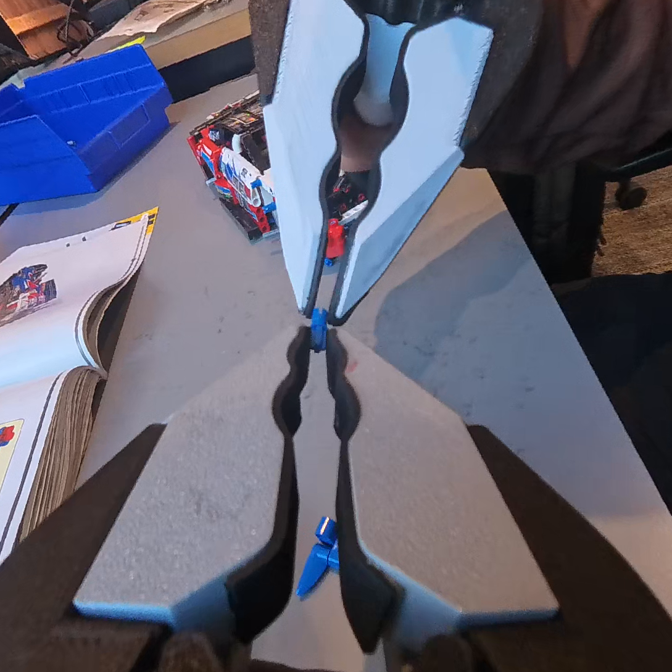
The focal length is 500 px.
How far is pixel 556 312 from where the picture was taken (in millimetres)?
277

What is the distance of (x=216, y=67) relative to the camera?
2.735ft

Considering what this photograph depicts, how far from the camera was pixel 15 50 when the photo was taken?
0.947 m

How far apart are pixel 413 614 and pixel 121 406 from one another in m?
0.300

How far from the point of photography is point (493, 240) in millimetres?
337

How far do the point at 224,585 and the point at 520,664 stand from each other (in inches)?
1.49

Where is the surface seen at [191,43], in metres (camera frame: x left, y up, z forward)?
(0.217, 0.429, 0.781)

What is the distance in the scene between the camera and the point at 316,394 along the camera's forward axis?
0.281m

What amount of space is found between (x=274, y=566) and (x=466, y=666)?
0.090 feet

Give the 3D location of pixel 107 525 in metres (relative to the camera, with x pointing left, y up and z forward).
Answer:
(0.035, -0.029, 0.072)

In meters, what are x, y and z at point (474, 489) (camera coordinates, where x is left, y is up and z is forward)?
(-0.023, -0.026, 0.080)

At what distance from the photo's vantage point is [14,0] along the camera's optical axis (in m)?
1.126

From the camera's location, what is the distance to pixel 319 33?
163 mm

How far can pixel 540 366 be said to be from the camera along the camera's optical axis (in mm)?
252

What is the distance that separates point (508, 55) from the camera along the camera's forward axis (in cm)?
16.4
